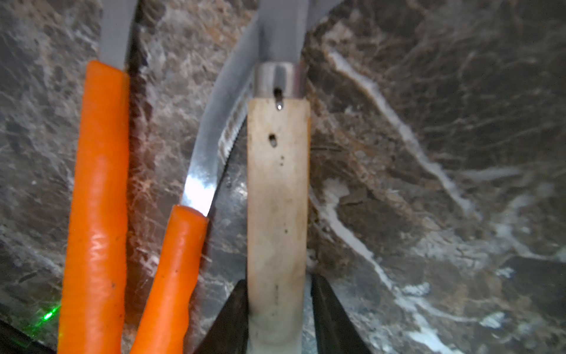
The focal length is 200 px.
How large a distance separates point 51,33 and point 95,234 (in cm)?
7.4

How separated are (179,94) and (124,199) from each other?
0.165ft

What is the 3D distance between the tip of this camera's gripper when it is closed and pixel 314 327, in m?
0.025

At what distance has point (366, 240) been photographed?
88 mm

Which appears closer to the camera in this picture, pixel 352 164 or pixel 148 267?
pixel 352 164

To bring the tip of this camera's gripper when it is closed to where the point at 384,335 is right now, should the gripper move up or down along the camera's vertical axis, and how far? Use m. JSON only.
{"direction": "down", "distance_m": 0.026}

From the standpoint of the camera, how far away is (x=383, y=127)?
0.244 ft

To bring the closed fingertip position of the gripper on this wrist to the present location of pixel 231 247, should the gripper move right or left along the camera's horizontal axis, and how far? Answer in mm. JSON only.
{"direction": "left", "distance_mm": 25}

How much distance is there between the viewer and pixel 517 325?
9.3cm

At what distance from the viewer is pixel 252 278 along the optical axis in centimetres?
7.2

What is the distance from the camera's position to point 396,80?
0.229 feet

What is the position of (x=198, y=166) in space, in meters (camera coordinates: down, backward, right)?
(-0.004, -0.082, -0.034)

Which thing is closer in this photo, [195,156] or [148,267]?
[195,156]

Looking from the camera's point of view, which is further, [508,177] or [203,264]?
[203,264]

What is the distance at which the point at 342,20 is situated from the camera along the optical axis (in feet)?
0.217

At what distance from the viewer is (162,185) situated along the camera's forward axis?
0.089 m

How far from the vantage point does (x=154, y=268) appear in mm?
103

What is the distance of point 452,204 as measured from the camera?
0.080 metres

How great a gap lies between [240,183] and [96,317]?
8.9cm

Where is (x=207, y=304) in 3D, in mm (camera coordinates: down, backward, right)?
(64, -107, -40)

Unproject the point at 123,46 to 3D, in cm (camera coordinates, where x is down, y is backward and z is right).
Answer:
(-4.5, -7.4, -6.0)

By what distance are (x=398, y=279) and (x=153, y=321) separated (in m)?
0.116

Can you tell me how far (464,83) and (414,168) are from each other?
0.031 metres

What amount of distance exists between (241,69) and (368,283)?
0.102 m

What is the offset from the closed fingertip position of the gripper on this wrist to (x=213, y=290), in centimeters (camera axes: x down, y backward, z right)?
(0.5, -0.8, -3.6)
